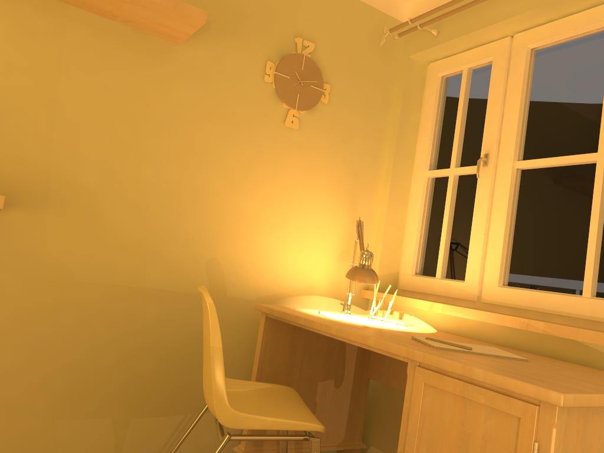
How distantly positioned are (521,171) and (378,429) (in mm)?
1359

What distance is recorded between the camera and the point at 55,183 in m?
1.94

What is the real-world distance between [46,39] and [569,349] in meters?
2.16

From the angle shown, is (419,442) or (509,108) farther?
(509,108)

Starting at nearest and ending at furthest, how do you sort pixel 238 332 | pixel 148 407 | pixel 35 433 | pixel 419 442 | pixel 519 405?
pixel 519 405 < pixel 419 442 < pixel 35 433 < pixel 148 407 < pixel 238 332

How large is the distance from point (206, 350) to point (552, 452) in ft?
3.21

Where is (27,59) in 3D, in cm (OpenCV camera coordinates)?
(-99, -60, 188)

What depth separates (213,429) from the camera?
228 centimetres

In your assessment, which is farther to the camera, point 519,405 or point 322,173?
point 322,173

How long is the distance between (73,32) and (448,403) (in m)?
1.82

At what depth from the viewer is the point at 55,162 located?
6.34 ft

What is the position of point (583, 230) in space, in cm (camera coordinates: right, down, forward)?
(107, 2, 199)

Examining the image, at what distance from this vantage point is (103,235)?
203cm

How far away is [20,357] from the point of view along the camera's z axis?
1.88 metres

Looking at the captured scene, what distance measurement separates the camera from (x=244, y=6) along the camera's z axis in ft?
7.66

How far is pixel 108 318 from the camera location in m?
2.04

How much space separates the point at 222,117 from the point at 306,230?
2.17 feet

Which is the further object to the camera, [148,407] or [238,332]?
[238,332]

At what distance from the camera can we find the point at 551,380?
1252 mm

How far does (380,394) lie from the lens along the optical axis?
2527 mm

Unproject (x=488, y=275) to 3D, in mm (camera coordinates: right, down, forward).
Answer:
(813, 214, 2278)

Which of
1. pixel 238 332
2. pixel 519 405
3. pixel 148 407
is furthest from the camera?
pixel 238 332

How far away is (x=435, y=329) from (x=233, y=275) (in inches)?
36.4
